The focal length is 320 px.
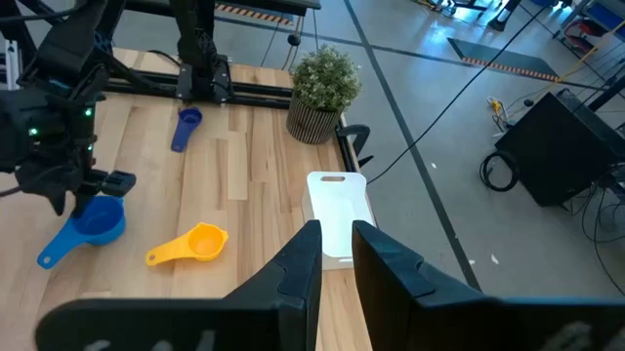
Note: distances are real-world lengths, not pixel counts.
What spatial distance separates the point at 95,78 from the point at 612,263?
9.784 ft

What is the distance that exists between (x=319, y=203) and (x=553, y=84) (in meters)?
4.387

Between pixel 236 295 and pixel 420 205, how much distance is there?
82.17 inches

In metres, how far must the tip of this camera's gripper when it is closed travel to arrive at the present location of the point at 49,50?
0.493

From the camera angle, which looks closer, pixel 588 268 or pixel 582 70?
pixel 588 268

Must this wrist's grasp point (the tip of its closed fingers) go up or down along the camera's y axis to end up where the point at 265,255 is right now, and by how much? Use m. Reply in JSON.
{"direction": "down", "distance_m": 0.135}

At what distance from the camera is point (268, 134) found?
0.828m

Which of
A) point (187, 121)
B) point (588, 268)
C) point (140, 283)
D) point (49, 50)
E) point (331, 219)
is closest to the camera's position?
point (49, 50)

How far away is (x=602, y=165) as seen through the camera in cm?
194.1

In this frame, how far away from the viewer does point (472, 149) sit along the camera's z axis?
8.290 feet

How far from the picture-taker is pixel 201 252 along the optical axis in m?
0.578

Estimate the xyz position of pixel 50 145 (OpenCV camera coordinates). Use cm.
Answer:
(-34.6, -4.3, 41.8)

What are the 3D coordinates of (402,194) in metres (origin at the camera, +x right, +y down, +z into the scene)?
(0.593, 0.104, 2.031)

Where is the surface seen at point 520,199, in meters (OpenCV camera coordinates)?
(1.543, 0.155, 2.304)

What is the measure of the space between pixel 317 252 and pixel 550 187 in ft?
8.996

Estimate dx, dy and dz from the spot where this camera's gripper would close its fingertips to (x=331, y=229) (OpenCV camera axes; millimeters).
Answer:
(32, 83, 521)

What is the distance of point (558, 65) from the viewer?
414.0 centimetres

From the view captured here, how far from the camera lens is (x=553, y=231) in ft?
7.151

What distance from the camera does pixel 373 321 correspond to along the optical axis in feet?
0.272

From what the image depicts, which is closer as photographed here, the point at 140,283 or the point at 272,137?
the point at 140,283

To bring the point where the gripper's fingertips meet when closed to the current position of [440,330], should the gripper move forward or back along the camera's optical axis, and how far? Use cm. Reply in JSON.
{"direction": "back", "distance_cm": 5.9}

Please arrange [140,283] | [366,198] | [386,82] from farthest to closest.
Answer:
[386,82]
[366,198]
[140,283]

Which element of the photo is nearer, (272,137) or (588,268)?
(272,137)

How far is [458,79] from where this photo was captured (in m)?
3.206

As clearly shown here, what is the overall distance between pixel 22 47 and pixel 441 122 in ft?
8.634

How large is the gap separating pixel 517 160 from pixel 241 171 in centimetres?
240.8

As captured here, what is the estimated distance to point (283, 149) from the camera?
0.809m
